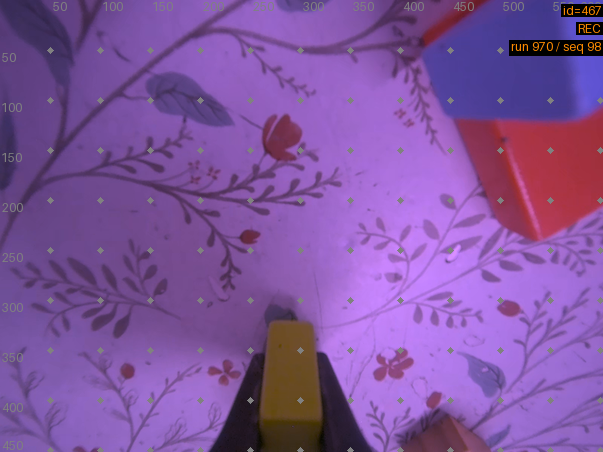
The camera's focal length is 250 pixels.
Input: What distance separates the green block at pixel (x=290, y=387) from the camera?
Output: ~2.7 inches.
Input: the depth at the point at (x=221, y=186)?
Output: ~3.0 inches.
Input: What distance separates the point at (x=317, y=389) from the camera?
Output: ~2.7 inches.
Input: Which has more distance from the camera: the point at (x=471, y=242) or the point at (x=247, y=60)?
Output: The point at (x=471, y=242).
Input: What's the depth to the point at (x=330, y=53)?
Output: ~2.6 inches.
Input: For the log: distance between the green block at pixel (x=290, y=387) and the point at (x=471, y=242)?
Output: ~2.9 inches.
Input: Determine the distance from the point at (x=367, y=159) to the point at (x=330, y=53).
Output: ~1.1 inches.
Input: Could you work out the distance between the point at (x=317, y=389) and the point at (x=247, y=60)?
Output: ~3.3 inches.
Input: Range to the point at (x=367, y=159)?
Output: ~3.0 inches.
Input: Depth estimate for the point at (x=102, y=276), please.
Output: ~3.3 inches.
